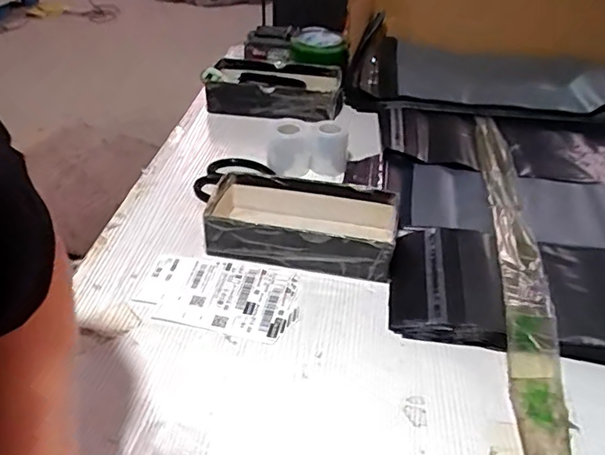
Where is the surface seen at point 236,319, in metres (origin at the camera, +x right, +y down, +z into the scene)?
(-0.066, 0.093, 0.543)

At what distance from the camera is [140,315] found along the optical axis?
1.791 ft

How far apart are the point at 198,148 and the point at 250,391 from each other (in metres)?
0.449

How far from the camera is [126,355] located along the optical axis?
1.662 feet

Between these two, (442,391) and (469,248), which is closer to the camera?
(442,391)

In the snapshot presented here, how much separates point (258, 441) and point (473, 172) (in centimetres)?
49.9

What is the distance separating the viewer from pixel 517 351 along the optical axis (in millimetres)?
519

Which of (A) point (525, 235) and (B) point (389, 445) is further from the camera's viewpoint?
(A) point (525, 235)

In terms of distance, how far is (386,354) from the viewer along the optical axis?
0.524 metres

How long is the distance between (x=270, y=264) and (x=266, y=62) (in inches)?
19.51

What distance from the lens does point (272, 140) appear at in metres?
0.761

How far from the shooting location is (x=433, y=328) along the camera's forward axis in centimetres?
53.4

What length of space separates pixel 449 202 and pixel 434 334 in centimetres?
27.8

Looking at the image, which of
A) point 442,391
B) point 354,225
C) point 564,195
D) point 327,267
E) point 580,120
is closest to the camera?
point 442,391

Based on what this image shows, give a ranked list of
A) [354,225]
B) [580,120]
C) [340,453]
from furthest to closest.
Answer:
[580,120] > [354,225] > [340,453]

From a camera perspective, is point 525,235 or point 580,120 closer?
point 525,235

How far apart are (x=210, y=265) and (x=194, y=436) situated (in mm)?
205

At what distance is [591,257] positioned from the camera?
63.4 cm

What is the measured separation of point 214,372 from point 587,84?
0.974 m

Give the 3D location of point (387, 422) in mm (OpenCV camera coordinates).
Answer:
(72, 166, 460)

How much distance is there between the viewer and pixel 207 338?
1.740ft

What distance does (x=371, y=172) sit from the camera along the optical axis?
2.481ft

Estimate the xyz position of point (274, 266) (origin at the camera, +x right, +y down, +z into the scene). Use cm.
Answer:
(-3.2, 4.3, 60.6)
